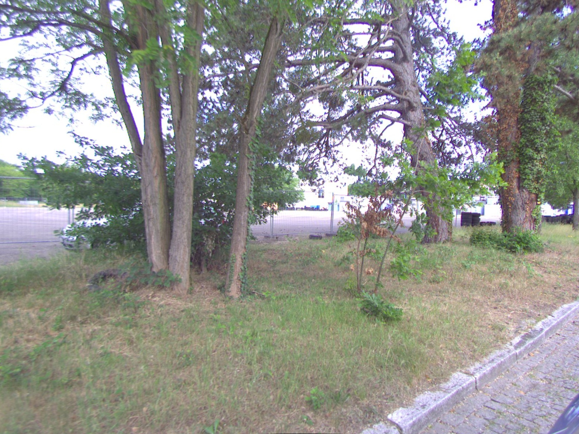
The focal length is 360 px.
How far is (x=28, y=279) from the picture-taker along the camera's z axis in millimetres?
5179

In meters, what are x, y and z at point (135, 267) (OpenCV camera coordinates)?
(-2.04, 0.64, 4.89)

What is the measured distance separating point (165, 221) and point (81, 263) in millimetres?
1660

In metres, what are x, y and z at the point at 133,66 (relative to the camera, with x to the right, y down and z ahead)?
(-0.73, -0.68, 1.70)

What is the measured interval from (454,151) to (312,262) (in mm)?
12180

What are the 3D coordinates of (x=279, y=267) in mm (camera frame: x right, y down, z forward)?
(-196, 1009, 7505)

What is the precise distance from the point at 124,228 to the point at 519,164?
10.3 m

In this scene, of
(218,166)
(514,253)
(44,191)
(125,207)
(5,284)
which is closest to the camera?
(5,284)

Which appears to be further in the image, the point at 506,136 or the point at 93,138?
the point at 506,136

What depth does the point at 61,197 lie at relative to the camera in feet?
19.0

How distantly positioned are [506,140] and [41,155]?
11116 mm

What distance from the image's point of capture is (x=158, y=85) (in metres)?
1.79

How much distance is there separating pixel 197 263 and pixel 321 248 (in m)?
3.96

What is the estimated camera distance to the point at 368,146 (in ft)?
59.8

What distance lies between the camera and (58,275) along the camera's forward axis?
5.47 m

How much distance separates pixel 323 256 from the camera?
8910mm

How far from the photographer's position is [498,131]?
10.4 metres

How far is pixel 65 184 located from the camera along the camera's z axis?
216 inches

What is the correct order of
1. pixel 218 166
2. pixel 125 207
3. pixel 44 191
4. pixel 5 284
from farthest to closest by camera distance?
pixel 218 166 → pixel 125 207 → pixel 44 191 → pixel 5 284

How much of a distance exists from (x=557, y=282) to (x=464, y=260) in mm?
1570

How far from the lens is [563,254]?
9.27m

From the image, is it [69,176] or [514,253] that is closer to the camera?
[69,176]

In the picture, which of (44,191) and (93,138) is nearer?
(44,191)
